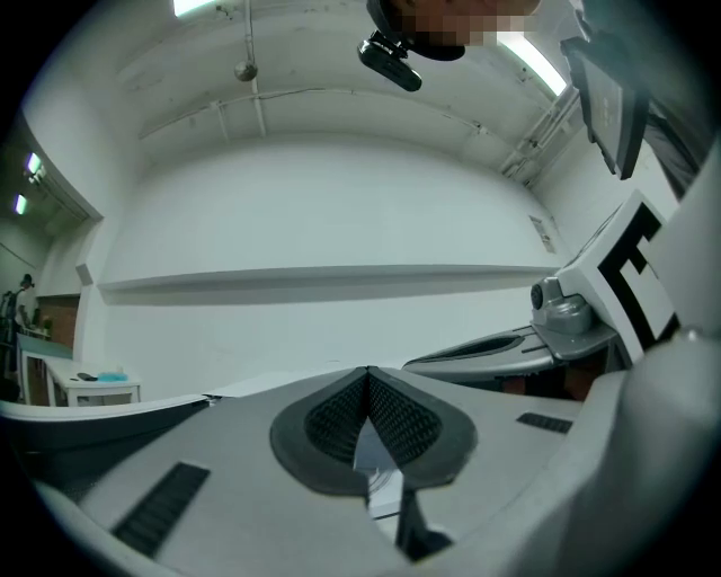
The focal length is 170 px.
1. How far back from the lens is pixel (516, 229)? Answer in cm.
128.5
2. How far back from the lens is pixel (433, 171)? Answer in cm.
130.7
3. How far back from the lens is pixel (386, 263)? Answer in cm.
91.0
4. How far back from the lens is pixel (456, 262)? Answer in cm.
99.5
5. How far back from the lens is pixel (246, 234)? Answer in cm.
83.6
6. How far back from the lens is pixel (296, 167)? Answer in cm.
107.1
